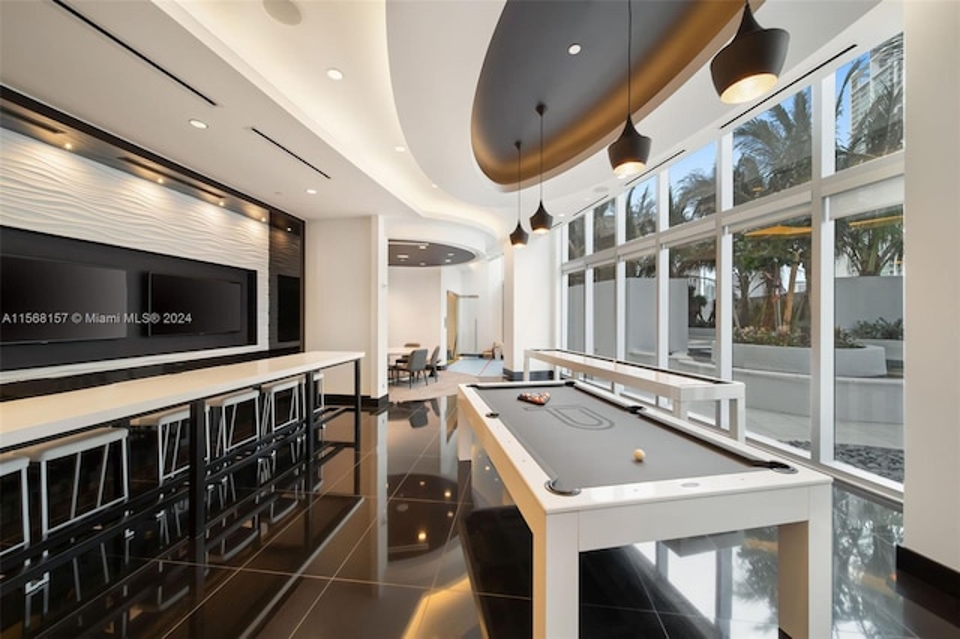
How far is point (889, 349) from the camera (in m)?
3.012
